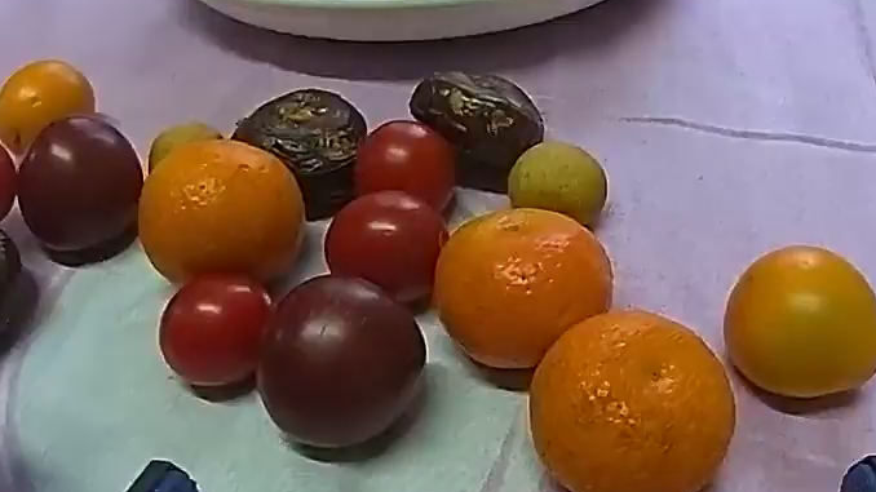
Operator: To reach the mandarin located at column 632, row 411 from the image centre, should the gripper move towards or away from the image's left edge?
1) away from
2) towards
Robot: 1)
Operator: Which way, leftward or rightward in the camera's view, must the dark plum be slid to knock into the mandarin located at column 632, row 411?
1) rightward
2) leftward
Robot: 1)
